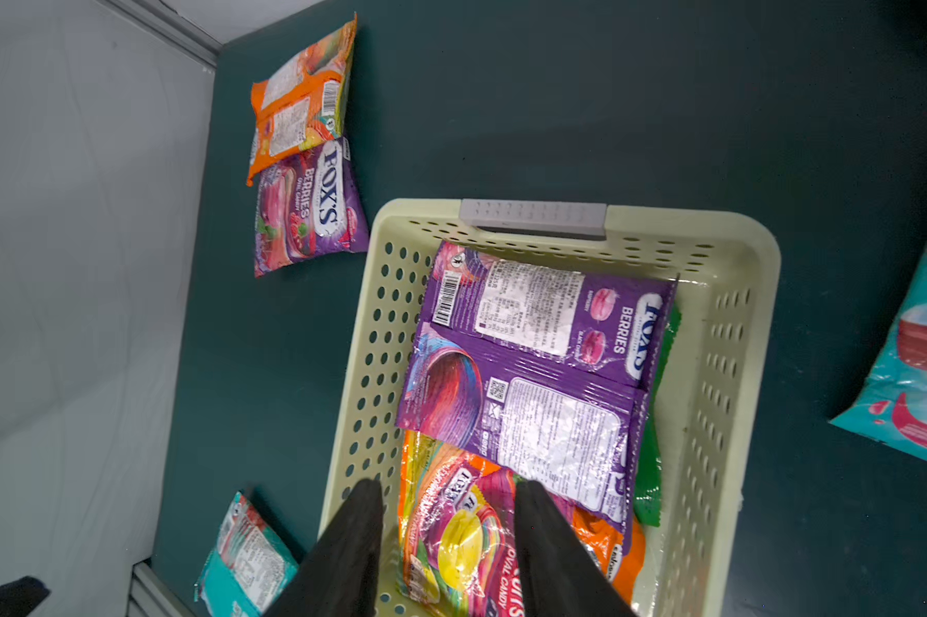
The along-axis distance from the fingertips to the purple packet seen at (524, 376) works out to 4 inches.
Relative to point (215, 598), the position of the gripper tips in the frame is higher.
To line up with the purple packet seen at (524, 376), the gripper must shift right.
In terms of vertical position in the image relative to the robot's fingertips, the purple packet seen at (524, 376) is further up.
